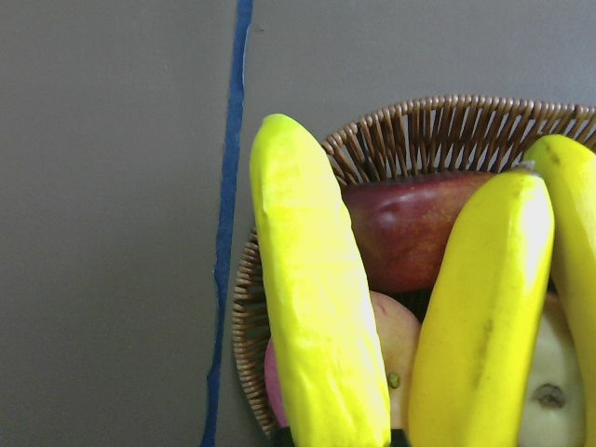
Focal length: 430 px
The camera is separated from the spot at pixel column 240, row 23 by 27 centimetres.
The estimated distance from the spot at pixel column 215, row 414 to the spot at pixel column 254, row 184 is 20 centimetres.
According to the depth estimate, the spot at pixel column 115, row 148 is 28 centimetres from the camera.
